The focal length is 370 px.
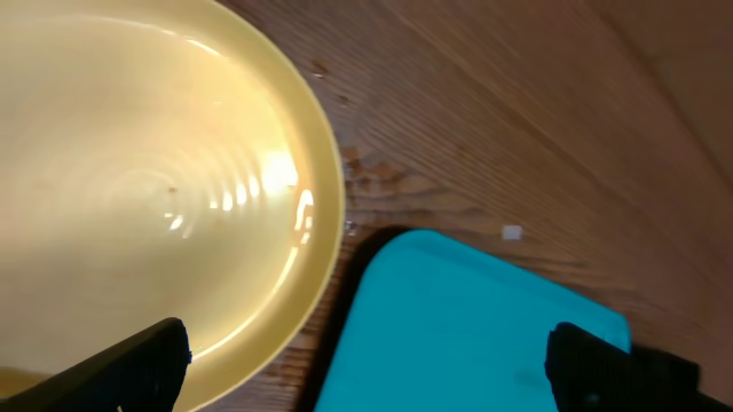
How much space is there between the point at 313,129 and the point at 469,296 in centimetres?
19.4

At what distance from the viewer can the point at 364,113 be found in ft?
0.784

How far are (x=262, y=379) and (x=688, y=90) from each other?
1.919ft

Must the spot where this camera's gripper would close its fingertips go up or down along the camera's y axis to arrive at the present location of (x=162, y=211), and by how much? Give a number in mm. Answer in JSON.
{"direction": "up", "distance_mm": 32}

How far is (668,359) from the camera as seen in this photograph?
19.77 inches

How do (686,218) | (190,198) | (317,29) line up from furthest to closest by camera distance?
(686,218)
(317,29)
(190,198)

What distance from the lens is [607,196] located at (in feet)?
1.392

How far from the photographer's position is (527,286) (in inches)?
13.48

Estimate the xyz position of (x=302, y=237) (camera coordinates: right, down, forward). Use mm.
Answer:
(-36, 16, 206)

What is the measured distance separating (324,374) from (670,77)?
0.528 meters

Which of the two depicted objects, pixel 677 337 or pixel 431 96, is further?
pixel 677 337

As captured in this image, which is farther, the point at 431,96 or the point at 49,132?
the point at 431,96

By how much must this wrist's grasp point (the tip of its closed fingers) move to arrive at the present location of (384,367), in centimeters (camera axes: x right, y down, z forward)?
(1.2, 7.9, 16.5)

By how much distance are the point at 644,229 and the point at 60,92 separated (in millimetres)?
598

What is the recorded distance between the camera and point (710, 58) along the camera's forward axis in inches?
15.93

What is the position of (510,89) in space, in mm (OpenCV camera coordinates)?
(121, -101, 315)

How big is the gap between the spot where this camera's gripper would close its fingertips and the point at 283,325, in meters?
0.112

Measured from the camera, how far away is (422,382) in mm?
283

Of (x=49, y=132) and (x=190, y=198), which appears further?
(x=190, y=198)

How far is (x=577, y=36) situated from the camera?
36.5cm

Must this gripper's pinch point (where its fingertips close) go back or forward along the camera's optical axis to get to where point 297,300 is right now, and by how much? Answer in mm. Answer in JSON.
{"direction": "forward", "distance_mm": 104}

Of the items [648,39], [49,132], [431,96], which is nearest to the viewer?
[49,132]

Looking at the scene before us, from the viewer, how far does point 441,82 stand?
272mm

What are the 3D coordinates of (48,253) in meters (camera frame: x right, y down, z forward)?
(-0.133, 0.019, 0.153)

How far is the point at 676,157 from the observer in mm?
525

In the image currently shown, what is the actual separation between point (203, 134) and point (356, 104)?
0.316 feet

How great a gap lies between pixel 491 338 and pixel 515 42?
0.256 m
